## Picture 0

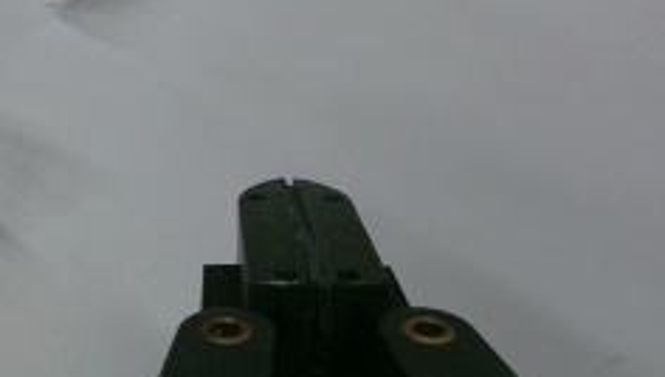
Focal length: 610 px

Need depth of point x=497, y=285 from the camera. About 178 millimetres
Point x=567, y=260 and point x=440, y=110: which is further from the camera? Point x=440, y=110
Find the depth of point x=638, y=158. About 212 millimetres
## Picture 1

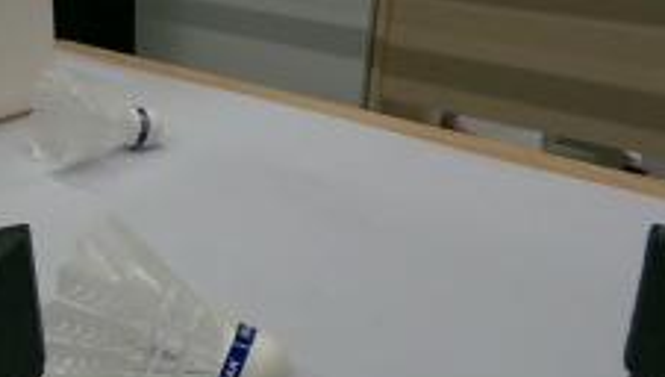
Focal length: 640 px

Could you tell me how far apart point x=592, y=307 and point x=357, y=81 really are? About 1354 millimetres
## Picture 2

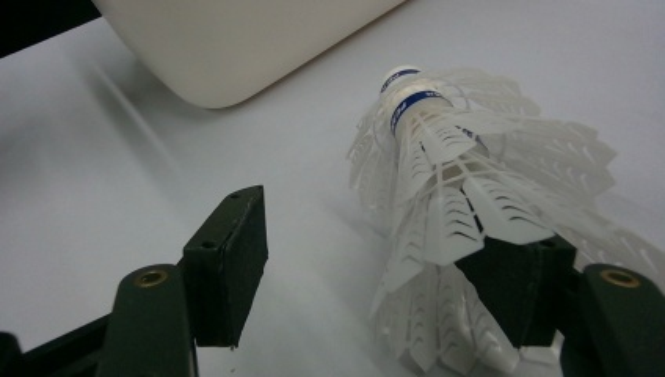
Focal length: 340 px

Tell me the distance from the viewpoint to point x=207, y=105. About 200 millimetres
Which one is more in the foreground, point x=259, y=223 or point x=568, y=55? Point x=259, y=223
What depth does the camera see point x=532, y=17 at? About 210 millimetres
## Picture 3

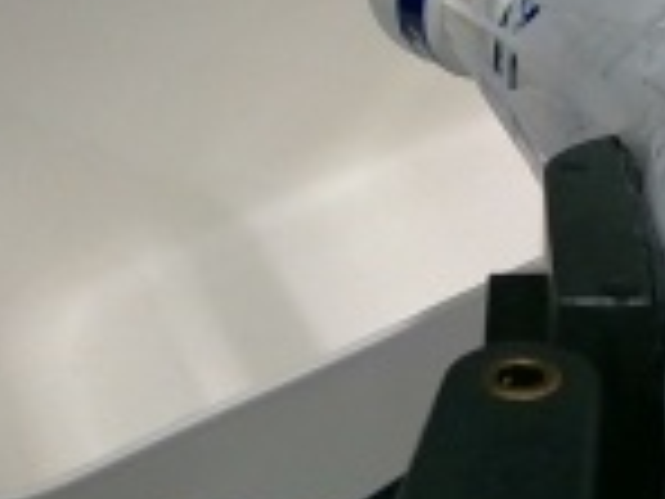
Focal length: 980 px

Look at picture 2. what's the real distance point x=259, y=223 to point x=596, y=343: About 76 millimetres
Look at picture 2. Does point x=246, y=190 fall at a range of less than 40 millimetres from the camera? No
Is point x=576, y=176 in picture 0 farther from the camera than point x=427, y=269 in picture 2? Yes
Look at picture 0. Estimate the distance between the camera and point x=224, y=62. About 216 millimetres
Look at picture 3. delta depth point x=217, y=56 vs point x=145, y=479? About 163 millimetres
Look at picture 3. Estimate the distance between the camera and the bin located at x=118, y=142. About 352 millimetres
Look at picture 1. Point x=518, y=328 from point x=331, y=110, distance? About 345 millimetres
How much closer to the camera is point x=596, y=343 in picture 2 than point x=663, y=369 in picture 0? 115 millimetres
